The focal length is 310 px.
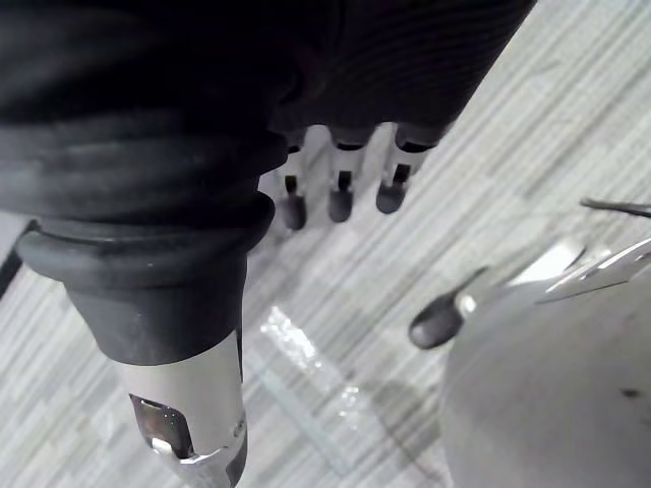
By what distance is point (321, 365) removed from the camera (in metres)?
0.58

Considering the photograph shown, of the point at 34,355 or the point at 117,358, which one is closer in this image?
the point at 117,358

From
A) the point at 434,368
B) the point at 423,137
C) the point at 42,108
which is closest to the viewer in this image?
the point at 42,108

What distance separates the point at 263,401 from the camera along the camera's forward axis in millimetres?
615

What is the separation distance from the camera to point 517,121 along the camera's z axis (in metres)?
0.53

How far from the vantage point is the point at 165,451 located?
0.245ft

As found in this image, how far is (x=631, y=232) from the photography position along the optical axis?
1.548ft

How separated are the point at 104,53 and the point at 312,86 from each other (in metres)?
0.04

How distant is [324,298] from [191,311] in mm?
528

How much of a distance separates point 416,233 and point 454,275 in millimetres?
96

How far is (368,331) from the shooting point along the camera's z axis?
0.56 meters

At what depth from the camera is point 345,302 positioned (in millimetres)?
572

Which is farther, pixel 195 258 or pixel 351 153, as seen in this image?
pixel 351 153

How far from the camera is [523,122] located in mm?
530

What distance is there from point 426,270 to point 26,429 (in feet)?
3.95

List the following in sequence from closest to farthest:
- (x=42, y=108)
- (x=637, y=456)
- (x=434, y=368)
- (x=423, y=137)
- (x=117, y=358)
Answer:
(x=42, y=108), (x=117, y=358), (x=423, y=137), (x=637, y=456), (x=434, y=368)

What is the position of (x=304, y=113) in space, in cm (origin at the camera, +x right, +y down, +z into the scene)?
(-0.3, -3.4, 7.4)

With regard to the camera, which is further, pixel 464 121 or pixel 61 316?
pixel 61 316

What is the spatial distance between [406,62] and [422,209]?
20.70 inches

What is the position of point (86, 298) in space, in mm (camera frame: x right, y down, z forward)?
(-41, 8, 55)

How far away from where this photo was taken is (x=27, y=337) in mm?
917

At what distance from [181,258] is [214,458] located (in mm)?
57

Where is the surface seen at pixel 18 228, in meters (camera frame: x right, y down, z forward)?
(-0.820, -0.074, 0.837)
